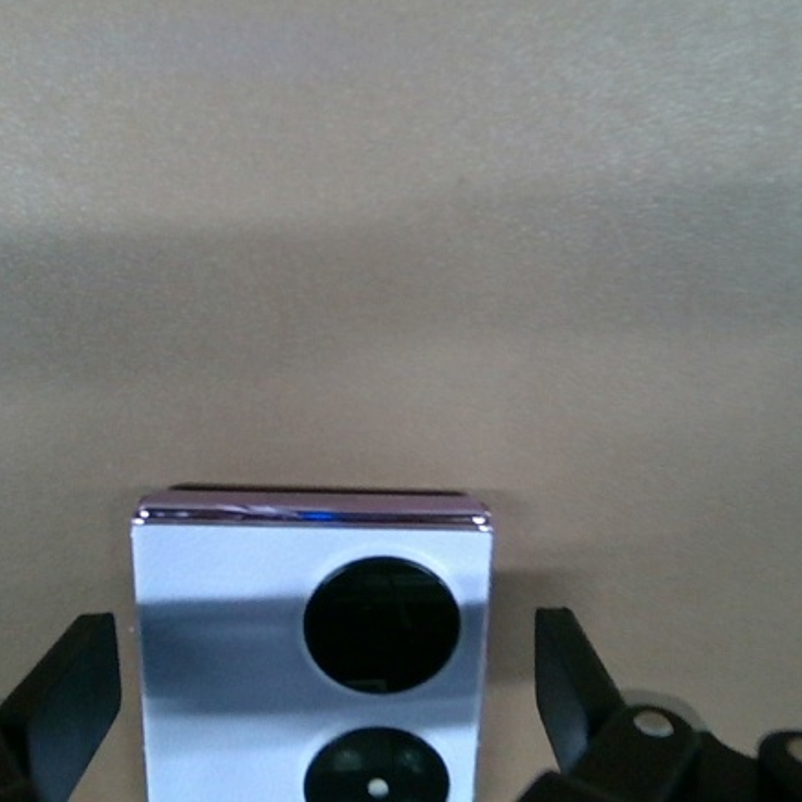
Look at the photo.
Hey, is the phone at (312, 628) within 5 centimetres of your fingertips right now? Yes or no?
Yes
